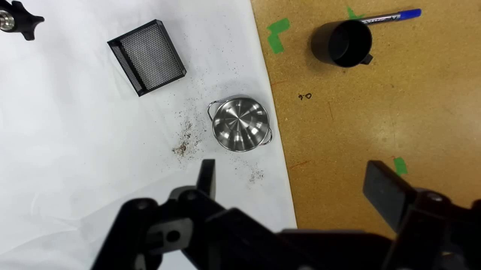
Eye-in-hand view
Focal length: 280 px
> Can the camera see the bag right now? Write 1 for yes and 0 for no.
0
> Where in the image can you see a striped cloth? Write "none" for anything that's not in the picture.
none
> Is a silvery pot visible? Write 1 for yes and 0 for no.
1
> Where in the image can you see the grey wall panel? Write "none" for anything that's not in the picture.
none
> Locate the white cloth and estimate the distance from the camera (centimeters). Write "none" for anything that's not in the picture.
(113, 131), 62 centimetres
